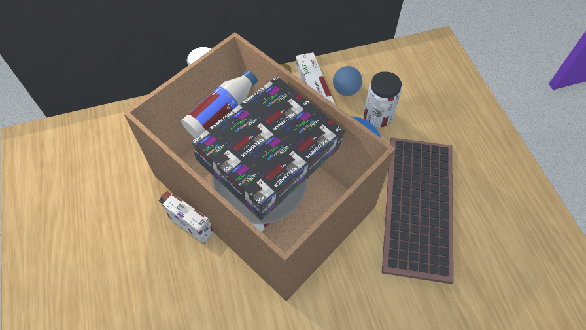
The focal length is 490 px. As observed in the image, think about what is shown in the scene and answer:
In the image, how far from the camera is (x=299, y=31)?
1.45 m

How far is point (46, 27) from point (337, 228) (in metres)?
0.89

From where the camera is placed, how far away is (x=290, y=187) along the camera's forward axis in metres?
0.79

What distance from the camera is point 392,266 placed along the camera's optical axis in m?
0.90

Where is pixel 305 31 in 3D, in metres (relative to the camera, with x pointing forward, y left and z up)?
(1.457, -0.036, 0.400)

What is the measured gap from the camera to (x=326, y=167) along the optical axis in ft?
3.29

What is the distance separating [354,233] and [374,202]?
2.85 inches

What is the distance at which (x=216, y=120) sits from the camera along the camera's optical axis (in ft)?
2.80

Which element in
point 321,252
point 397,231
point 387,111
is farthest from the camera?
point 387,111

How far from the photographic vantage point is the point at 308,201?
3.216ft

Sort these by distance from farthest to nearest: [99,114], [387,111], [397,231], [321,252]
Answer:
[99,114] > [387,111] > [397,231] > [321,252]

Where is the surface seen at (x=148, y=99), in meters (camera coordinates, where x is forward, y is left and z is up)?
(0.840, 0.250, 0.113)

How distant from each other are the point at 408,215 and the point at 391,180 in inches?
3.31

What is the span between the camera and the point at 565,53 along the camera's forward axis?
242.0cm

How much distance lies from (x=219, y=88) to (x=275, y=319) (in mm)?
424

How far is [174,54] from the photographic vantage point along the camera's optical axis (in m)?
1.38

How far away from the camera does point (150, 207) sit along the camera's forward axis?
976 mm

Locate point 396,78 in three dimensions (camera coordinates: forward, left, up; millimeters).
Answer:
(995, -211, 176)

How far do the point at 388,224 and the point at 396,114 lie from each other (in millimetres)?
279

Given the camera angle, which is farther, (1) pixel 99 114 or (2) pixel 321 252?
(1) pixel 99 114

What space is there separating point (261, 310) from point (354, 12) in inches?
37.42

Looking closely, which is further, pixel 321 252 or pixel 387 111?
pixel 387 111

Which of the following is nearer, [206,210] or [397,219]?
[206,210]
